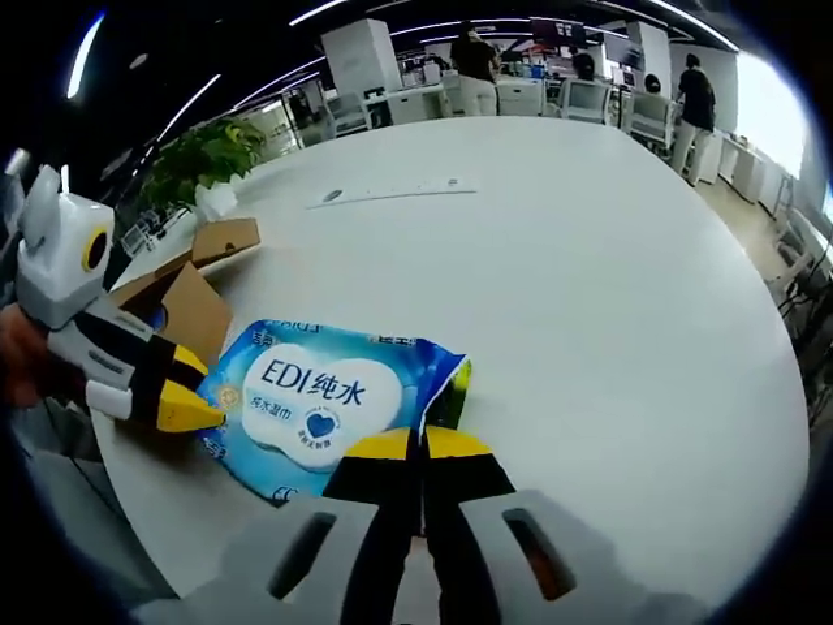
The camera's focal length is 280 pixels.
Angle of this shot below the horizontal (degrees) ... 48
